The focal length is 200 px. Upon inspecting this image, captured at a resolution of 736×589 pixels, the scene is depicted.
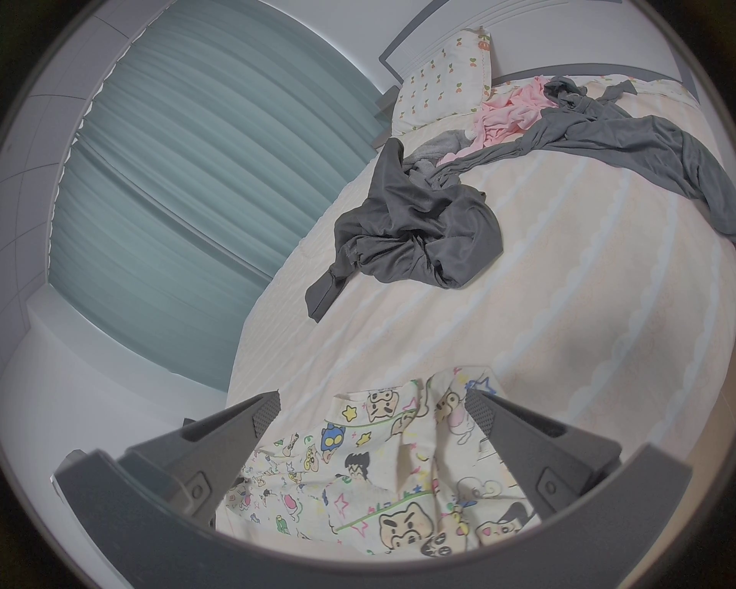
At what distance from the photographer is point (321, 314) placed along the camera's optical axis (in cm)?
46.3

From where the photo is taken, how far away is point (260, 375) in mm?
596

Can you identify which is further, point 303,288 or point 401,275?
point 303,288

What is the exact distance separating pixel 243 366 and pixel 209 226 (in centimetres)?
108.7

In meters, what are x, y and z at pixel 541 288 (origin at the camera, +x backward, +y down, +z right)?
(-0.168, -0.007, 0.183)

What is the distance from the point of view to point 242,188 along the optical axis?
1.157 metres

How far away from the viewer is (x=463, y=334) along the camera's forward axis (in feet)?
0.694

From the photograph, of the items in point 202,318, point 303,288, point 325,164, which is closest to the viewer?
point 303,288

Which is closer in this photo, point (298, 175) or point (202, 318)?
point (298, 175)

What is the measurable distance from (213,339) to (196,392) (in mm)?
764

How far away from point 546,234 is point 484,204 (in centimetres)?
8.9

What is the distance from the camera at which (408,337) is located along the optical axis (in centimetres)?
26.4

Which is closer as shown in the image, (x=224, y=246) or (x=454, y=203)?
(x=454, y=203)

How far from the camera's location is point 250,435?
2.54 inches

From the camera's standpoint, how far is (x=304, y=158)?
1.207 metres

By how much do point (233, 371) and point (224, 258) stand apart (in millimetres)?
899

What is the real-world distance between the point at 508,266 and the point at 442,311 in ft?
0.327

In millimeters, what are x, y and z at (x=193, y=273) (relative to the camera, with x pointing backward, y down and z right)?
(-1284, -179, -1416)

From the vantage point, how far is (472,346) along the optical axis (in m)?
0.197

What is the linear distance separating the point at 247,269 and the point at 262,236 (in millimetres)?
303

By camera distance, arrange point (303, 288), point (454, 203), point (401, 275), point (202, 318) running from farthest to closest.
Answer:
point (202, 318)
point (303, 288)
point (401, 275)
point (454, 203)

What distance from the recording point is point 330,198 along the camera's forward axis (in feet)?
4.621

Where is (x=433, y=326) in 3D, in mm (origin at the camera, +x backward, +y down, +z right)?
(-246, 40, 84)
